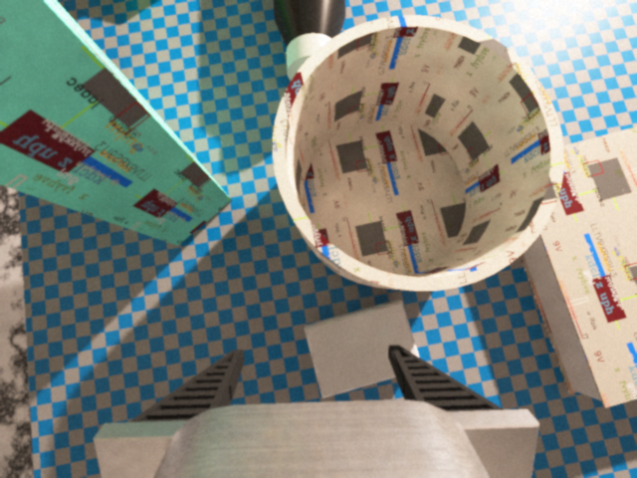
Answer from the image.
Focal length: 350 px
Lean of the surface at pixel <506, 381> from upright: 90 degrees
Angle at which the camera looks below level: 81 degrees
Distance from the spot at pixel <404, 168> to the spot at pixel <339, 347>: 11.1cm
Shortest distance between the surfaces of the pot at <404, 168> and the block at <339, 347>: 0.7cm
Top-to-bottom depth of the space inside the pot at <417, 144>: 7.4cm
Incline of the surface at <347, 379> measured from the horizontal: 0 degrees
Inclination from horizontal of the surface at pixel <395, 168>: 0 degrees
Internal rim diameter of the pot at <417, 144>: 10.3cm
